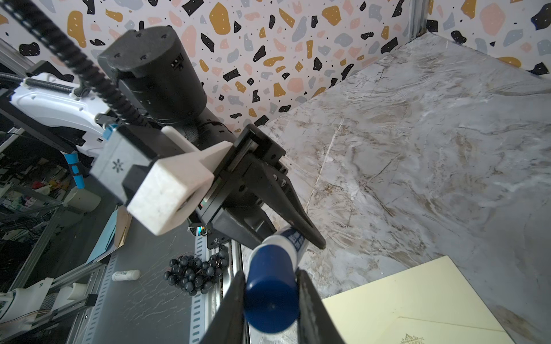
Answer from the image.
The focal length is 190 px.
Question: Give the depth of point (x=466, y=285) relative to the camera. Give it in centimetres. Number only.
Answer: 28.0

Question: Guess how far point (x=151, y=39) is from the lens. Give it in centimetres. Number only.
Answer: 15.4

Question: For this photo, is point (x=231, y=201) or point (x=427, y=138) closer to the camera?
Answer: point (x=231, y=201)

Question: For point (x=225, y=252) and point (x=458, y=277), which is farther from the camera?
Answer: point (x=225, y=252)

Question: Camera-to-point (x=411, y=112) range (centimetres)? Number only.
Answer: 46.6

